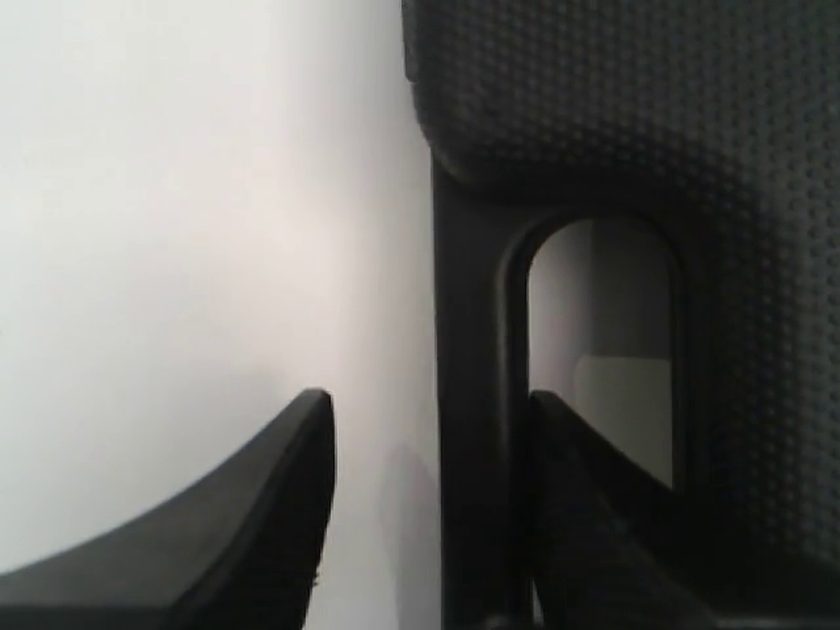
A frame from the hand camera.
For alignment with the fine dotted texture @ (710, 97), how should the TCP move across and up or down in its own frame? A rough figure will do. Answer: 1 in to the right, then 3 in up
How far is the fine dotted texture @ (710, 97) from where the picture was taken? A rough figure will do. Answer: around 3 in
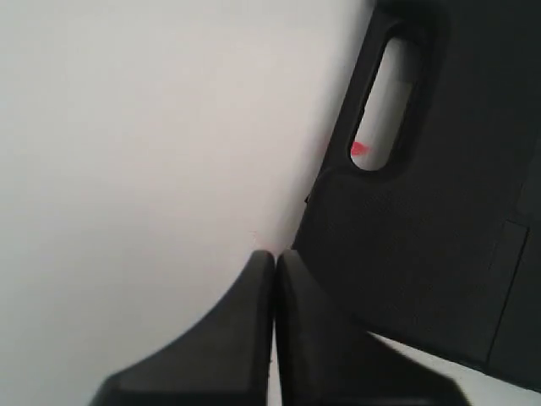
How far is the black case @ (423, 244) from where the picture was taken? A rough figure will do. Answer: around 9 in
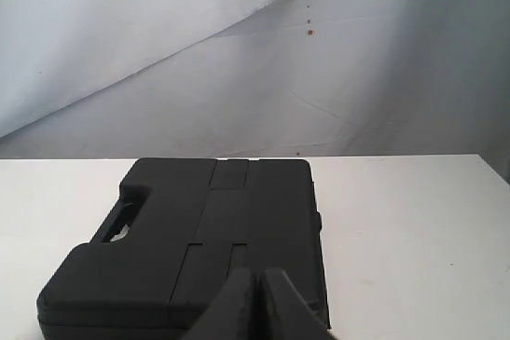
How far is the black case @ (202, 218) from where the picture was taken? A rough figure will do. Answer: around 17 in
